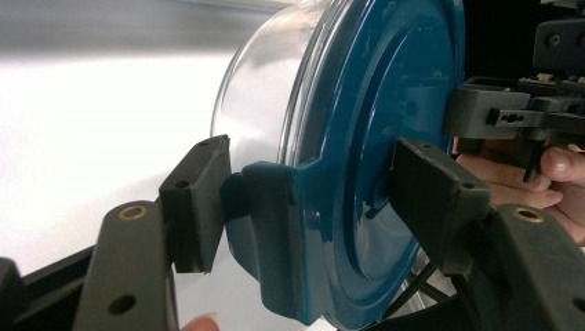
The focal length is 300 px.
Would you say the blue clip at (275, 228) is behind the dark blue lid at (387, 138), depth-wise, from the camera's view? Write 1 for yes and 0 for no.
0
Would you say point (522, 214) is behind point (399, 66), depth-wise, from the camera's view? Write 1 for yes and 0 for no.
0
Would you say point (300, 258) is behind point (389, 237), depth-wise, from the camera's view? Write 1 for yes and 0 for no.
0
